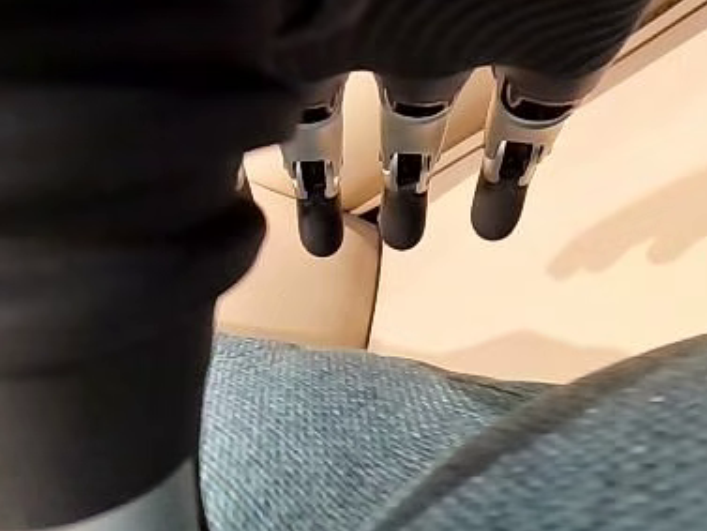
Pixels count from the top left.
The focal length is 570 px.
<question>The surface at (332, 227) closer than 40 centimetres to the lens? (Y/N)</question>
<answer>Y</answer>
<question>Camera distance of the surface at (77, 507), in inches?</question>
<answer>2.3 inches</answer>
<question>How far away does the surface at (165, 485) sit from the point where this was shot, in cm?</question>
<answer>6.4 centimetres</answer>
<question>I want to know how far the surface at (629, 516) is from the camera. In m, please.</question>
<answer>0.084 metres</answer>
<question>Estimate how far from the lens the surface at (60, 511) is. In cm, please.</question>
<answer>5.7 centimetres</answer>
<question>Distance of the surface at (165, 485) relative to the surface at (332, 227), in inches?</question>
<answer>4.7 inches</answer>
